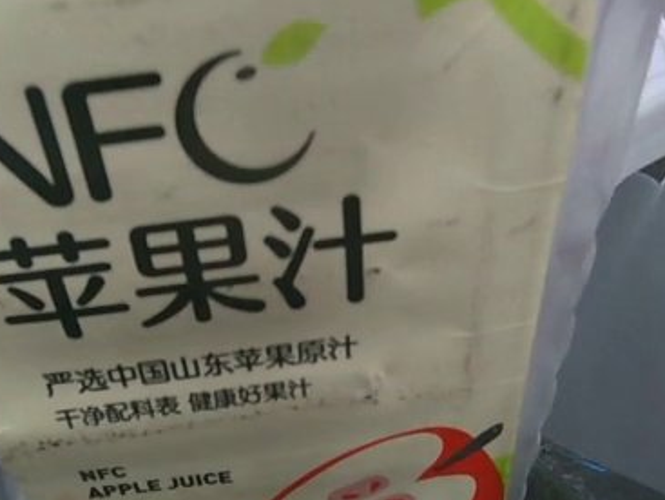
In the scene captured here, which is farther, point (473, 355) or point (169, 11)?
point (473, 355)

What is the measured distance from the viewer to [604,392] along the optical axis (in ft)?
1.741

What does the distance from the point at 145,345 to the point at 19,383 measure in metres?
0.013

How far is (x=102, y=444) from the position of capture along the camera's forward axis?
0.227 feet

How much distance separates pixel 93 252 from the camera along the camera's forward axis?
0.186 ft

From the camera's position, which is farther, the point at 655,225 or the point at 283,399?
the point at 655,225

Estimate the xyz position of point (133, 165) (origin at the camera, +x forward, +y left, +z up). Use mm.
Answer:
(53, 15, 6)

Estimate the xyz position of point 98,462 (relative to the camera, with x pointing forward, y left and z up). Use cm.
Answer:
(7.1, 2.4, -2.2)

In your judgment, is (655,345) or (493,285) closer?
(493,285)

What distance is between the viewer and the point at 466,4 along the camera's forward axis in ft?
0.169

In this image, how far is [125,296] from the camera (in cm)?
6.0

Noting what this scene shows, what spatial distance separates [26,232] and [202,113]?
0.017m

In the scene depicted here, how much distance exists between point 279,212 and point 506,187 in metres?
0.019

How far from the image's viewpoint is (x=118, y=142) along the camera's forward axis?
0.172 feet

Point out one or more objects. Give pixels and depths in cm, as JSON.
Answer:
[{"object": "apple-juice label", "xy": [238, 296], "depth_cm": 6.1}]

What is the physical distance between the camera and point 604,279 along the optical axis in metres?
0.606

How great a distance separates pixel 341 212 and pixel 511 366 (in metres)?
0.027

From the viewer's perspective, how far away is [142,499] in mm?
74
